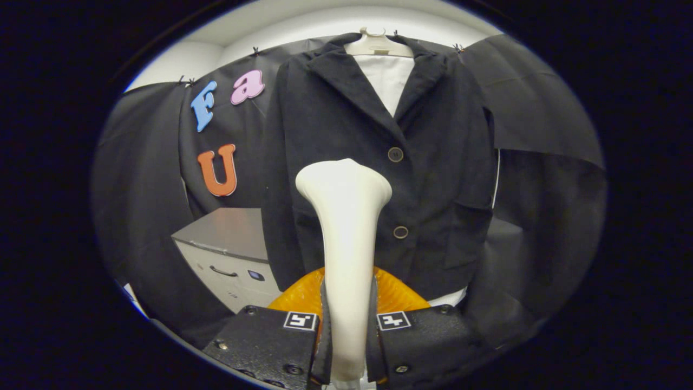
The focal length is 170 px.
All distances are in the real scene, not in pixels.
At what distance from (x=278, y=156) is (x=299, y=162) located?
4.7 cm

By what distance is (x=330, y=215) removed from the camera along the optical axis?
129mm

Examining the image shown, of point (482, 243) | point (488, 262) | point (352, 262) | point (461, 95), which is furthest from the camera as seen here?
point (488, 262)

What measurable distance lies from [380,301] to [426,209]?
0.204 meters

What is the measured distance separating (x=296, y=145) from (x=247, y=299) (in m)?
0.577

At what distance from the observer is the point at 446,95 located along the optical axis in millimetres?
214

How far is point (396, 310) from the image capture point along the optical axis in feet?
0.246

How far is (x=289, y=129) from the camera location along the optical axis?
0.250 metres

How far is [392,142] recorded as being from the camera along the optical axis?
8.90 inches

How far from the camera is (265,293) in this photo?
376 millimetres

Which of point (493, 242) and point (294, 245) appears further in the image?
point (493, 242)

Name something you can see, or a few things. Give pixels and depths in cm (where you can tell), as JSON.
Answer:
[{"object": "grey-topped white cabinet", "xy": [227, 254], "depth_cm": 32.7}, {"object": "pale hanger", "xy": [377, 44]}, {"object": "white shirt", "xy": [387, 76], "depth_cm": 22.2}, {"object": "dark buttoned jacket", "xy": [433, 136], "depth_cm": 23.6}, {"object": "garment steamer", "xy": [346, 216], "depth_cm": 12.7}]

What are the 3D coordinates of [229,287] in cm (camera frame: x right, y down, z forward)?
(-40.2, 34.2, 38.8)

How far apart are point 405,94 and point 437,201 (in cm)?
20.1

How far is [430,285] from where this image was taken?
282mm

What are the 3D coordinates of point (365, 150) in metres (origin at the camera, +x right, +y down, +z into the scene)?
(0.020, -0.077, 0.239)

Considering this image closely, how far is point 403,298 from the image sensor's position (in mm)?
86

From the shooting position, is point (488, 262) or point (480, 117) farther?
point (488, 262)
